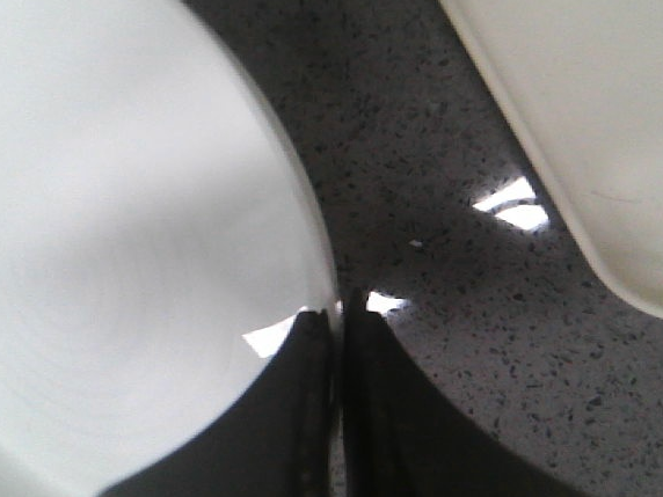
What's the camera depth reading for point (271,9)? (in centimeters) 16.1
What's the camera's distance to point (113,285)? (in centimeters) 16.2
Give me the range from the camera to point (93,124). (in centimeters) 15.0
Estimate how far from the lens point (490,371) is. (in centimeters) 17.5
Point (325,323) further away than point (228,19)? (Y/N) N.
